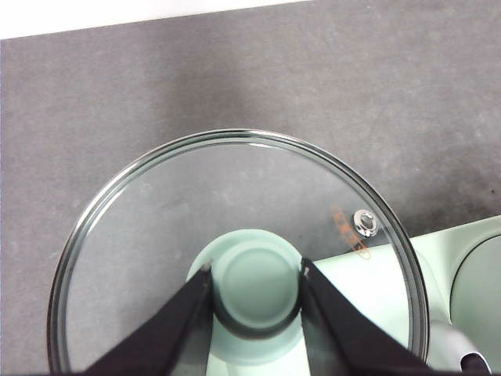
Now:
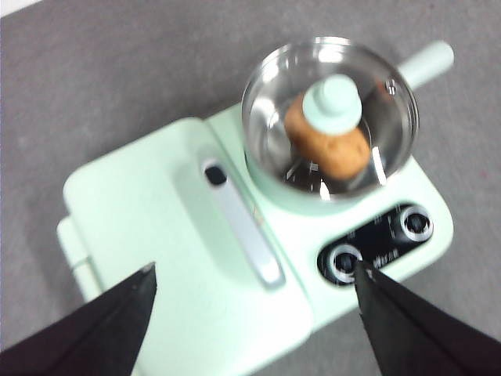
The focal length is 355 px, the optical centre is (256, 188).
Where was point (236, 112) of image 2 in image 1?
[443, 243]
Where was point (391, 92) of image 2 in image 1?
out of view
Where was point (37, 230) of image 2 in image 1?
[132, 317]
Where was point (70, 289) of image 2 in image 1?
out of view
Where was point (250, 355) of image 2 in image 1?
out of view
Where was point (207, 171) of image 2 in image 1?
[459, 363]
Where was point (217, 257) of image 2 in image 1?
out of view
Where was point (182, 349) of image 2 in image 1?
out of view
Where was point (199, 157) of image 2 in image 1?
hidden
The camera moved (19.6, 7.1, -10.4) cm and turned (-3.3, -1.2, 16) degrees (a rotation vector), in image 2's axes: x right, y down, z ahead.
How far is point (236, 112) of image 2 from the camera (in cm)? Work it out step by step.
Match in image 1: (443, 243)
Lens distortion: small
Corrected for the turn = (443, 243) rotated by (3.3, 1.2, -16) degrees = (457, 168)
Parallax in x = 457 − 236 = 221 px
Pixels from centre = 457 − 256 = 201 px
Depth = (focal length × move right − pixels from centre × move ahead) ÷ parallax = (355 × 19.6 − 201 × (-10.4)) ÷ 221 = (6958 − (-2090.4)) ÷ 221 = 9048.4 ÷ 221 = 40.9 cm
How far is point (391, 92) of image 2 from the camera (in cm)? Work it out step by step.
Match in image 1: out of view, so can't triangulate
Depth ≈ 32.1 cm
